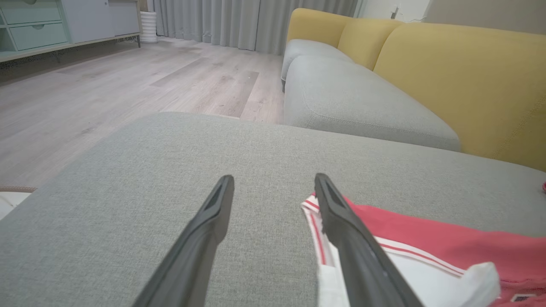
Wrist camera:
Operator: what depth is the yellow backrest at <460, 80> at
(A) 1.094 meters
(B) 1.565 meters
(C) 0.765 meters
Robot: C
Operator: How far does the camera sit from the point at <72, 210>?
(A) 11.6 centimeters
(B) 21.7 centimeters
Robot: B
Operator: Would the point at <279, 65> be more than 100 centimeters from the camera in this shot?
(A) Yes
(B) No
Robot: A
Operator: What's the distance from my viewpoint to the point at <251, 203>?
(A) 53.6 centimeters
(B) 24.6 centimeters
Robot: B
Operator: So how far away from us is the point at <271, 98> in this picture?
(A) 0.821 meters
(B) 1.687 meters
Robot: B
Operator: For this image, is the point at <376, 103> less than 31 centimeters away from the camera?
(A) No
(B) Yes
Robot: A
